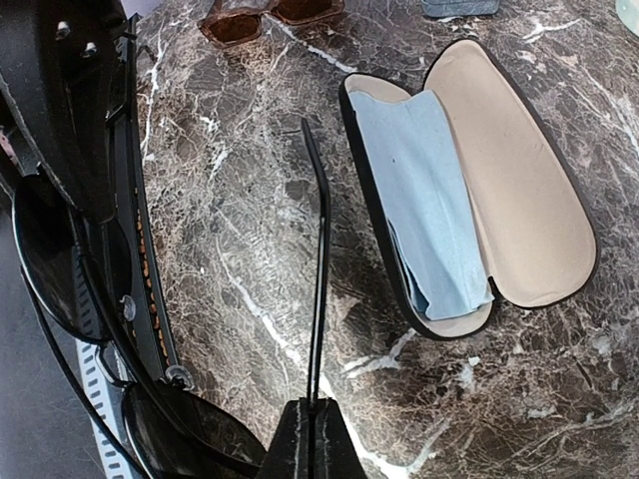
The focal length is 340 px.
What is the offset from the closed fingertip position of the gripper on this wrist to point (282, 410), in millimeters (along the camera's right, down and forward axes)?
(-17, 49, 92)

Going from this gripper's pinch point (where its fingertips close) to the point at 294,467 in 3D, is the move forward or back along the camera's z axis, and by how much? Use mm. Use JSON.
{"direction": "back", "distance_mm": 33}

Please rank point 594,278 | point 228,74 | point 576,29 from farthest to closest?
point 228,74
point 576,29
point 594,278

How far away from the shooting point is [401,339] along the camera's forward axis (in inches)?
6.89

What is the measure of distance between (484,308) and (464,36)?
20.8 cm

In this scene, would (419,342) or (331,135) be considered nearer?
(419,342)

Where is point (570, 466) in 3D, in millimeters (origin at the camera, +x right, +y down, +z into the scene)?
(138, 120, 117)

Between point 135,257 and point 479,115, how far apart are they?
0.921 ft

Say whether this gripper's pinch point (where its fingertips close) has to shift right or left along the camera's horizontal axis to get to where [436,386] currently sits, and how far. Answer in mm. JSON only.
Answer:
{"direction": "right", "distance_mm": 66}

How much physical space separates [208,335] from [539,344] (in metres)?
0.203

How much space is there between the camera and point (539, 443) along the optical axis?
0.129 metres

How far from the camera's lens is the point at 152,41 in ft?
1.318

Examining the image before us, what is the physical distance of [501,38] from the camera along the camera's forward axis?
0.205 m

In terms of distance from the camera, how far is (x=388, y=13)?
0.828 feet

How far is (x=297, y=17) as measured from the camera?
0.914 ft

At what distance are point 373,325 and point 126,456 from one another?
22.0 cm

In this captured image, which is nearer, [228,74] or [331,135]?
[331,135]

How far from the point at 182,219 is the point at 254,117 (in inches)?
3.96

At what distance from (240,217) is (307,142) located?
71mm

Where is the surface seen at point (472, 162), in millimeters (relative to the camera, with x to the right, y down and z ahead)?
(92, -44, 176)

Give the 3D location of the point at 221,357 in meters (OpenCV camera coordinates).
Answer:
(-0.058, 0.077, 0.210)

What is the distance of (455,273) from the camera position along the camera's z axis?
16.0cm

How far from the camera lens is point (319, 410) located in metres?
0.083

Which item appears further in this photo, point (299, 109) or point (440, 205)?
point (299, 109)

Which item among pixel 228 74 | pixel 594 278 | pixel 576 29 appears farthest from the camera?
pixel 228 74

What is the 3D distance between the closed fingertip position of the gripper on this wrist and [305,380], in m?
0.098

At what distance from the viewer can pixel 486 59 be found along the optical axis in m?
0.151
